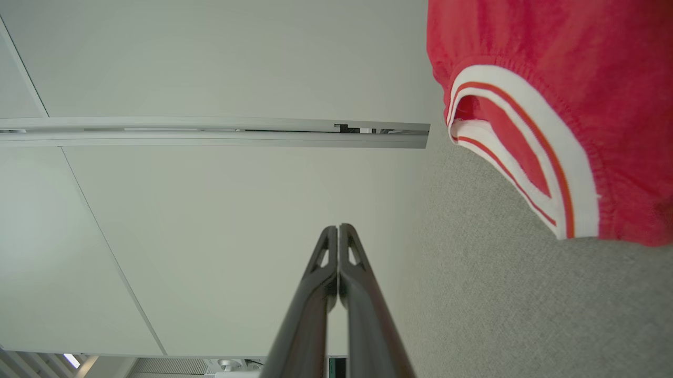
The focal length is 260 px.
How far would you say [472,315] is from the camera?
0.226 m

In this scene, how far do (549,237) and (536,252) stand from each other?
1.4 centimetres

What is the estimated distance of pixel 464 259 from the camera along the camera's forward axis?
0.246 meters

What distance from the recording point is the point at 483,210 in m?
0.219

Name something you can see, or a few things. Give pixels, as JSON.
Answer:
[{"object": "jersey", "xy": [552, 79]}]

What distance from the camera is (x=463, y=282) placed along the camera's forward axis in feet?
0.801

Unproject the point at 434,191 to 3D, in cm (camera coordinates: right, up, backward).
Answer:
(12.7, 2.4, -33.4)

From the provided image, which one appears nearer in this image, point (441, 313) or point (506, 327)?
point (506, 327)

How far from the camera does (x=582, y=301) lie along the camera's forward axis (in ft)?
0.422

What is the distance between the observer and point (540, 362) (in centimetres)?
15.1

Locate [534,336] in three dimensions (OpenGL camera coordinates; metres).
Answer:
(0.124, -0.079, -0.157)

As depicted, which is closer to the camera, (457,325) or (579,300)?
(579,300)

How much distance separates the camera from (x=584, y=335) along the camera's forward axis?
0.126 m

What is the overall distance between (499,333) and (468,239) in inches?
3.22

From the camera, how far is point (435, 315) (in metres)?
0.303

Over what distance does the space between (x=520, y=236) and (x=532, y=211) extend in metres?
0.020

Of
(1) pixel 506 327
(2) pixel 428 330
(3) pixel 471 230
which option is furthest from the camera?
(2) pixel 428 330

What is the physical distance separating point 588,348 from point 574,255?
4.7cm
